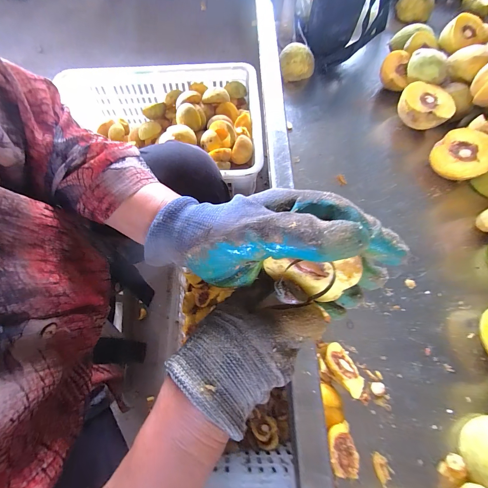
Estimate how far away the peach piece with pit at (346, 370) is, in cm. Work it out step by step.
Endpoints: (326, 344), (360, 398)
Real span ≈ 6.5 cm
Span in pixels = √((360 − 326)² + (398 − 344)²) = 64 px
Focal length ≈ 270 px
Depth = focal length × real span / span in pixels = 270 × 6.5 / 64 = 27.4 cm
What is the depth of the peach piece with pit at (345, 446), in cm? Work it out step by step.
Endpoints: (344, 420), (352, 479)
Real span ≈ 5.6 cm
Span in pixels = √((352 − 344)² + (479 − 420)²) = 60 px
Depth = focal length × real span / span in pixels = 270 × 5.6 / 60 = 25.2 cm
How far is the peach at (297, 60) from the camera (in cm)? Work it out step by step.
Endpoints: (296, 42), (296, 82)
Real span ≈ 7.0 cm
Span in pixels = 82 − 42 = 40 px
Depth = focal length × real span / span in pixels = 270 × 7.0 / 40 = 47.2 cm
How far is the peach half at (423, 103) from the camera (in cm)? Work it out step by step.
Endpoints: (396, 108), (456, 108)
Real span ≈ 8.9 cm
Span in pixels = 456 − 396 = 60 px
Depth = focal length × real span / span in pixels = 270 × 8.9 / 60 = 40.0 cm
